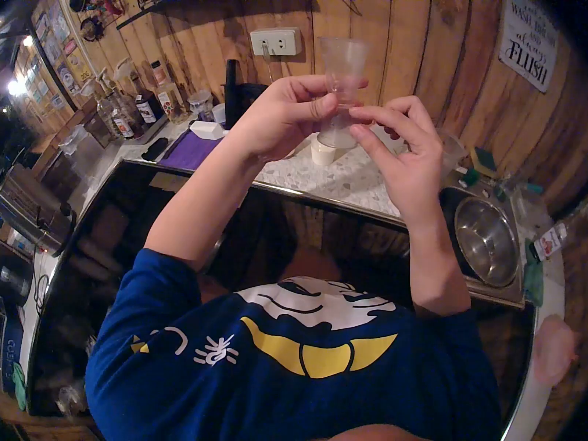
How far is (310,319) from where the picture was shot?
235mm

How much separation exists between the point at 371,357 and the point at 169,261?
26.4cm

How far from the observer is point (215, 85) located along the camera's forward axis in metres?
0.639

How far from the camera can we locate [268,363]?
0.165m

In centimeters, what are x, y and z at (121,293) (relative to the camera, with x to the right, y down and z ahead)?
(-18.5, 7.7, 18.2)

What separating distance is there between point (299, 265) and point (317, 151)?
49.51 inches

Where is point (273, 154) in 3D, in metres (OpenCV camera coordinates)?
(-0.021, -0.068, 0.225)

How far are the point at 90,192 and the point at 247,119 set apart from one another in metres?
0.833

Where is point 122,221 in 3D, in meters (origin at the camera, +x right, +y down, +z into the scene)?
(-0.824, -0.007, 0.867)

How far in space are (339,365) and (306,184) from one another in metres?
0.447

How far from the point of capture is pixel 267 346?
183 millimetres

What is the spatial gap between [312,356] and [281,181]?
44.8cm

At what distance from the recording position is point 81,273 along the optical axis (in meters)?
0.726

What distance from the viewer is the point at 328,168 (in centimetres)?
58.6

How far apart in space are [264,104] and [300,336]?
0.749 ft

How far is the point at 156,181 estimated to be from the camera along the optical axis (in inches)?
36.37

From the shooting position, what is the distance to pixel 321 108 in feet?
0.604

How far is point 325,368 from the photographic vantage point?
6.88 inches
